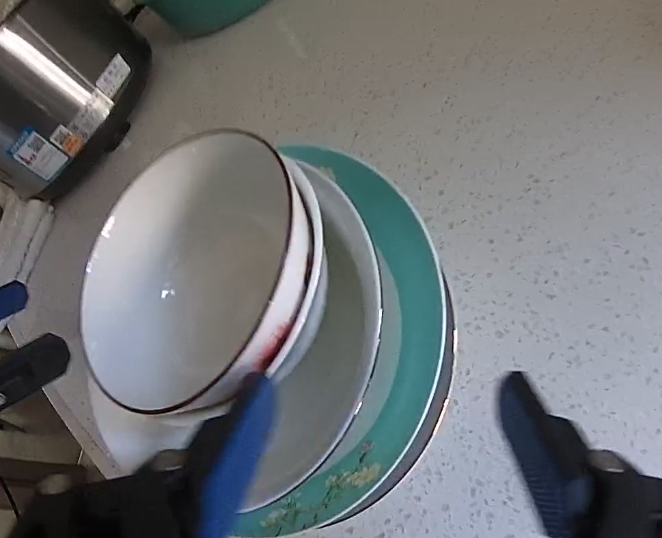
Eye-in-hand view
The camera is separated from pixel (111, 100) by 37 cm.
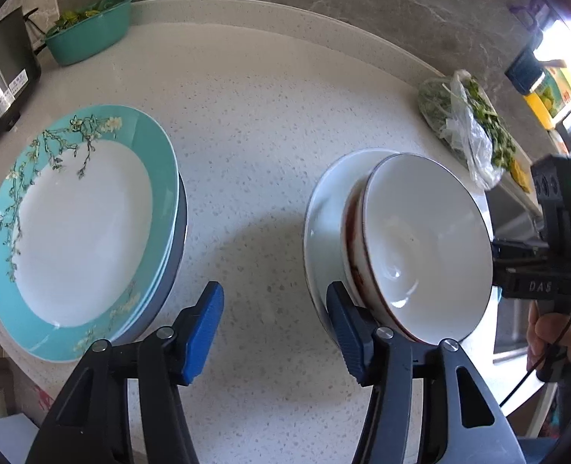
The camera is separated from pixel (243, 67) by 25 cm.
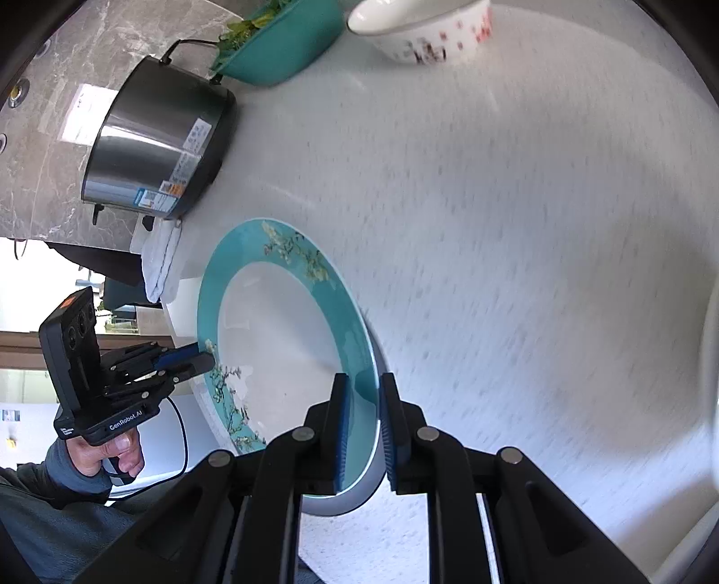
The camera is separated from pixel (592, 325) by 10 cm.
